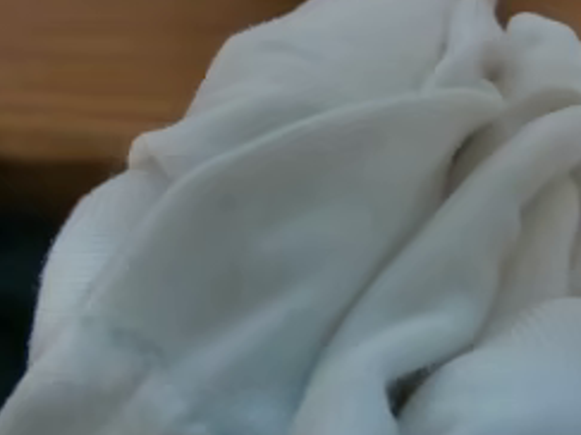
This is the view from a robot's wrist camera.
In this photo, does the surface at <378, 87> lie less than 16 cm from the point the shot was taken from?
Yes
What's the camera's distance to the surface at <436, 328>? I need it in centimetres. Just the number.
8.3
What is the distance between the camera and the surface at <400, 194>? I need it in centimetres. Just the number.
9.1
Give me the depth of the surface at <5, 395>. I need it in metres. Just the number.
0.205
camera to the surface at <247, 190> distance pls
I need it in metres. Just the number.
0.084
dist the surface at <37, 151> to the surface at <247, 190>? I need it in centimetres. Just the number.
22.0
